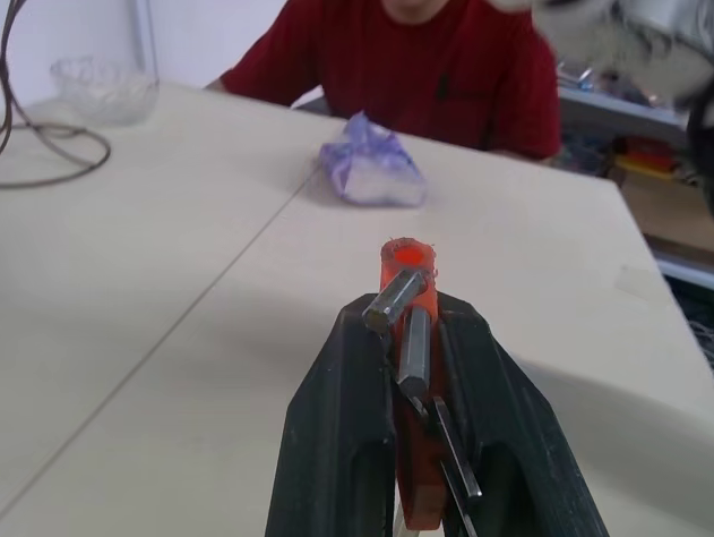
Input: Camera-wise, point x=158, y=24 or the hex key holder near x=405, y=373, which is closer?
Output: hex key holder near x=405, y=373
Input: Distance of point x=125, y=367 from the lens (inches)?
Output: 10.7
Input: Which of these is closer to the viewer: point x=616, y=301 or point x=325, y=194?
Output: point x=616, y=301
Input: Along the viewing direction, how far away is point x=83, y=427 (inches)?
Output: 9.3
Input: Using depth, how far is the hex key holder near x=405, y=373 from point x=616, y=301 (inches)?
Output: 15.8
